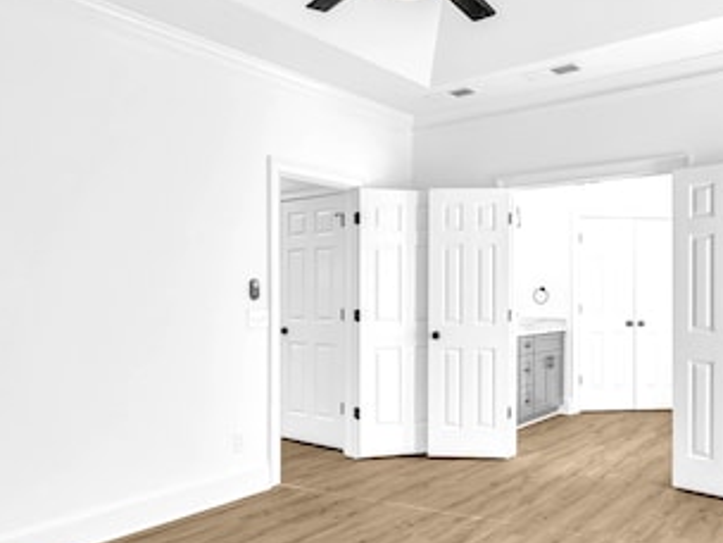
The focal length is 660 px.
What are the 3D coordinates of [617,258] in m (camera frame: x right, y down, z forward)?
(2.90, -0.14, 7.17)

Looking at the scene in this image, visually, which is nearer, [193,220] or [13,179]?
[13,179]

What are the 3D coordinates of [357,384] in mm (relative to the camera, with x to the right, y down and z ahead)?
(-8, 909, 5258)

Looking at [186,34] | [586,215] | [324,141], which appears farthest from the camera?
[586,215]

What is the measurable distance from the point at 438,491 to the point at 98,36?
3.38 metres

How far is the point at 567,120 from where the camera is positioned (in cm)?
496

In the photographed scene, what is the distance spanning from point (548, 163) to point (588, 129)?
1.29ft

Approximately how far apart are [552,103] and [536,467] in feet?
9.18

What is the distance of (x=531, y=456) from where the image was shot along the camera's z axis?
5205 millimetres

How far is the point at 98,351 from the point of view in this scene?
363cm

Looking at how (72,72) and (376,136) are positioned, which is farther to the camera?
(376,136)

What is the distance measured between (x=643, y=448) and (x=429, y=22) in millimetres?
3825

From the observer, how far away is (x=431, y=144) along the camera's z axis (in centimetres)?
576

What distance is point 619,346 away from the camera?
23.3ft

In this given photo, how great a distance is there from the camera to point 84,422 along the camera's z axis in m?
3.56

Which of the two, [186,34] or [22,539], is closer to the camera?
[22,539]

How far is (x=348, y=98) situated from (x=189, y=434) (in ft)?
8.91

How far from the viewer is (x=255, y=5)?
3569 millimetres

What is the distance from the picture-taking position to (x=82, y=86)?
3.59 m

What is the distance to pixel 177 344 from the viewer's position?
13.2 feet

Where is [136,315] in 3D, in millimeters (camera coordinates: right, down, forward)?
(-1247, 252, 3811)

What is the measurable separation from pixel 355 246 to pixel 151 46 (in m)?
2.13

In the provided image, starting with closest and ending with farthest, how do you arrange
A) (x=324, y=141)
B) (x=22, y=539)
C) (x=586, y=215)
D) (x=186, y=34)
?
(x=22, y=539) → (x=186, y=34) → (x=324, y=141) → (x=586, y=215)
